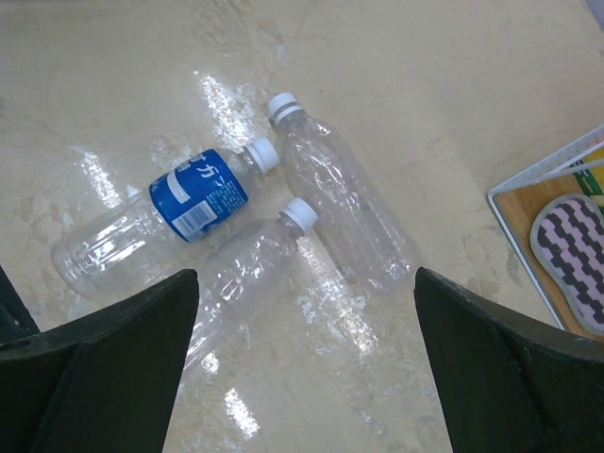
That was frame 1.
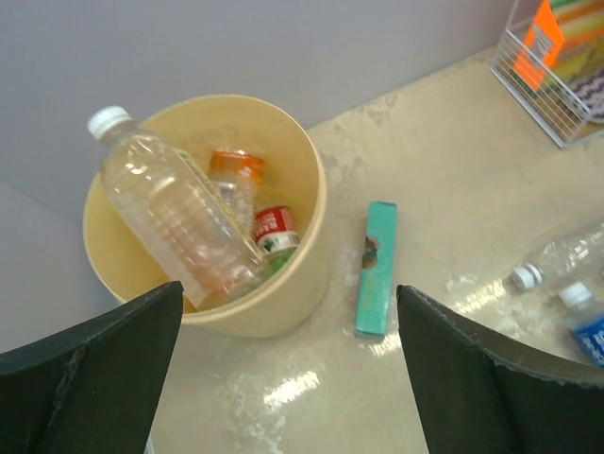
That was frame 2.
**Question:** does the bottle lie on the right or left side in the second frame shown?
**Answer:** left

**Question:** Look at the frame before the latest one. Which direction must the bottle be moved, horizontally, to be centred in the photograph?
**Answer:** right

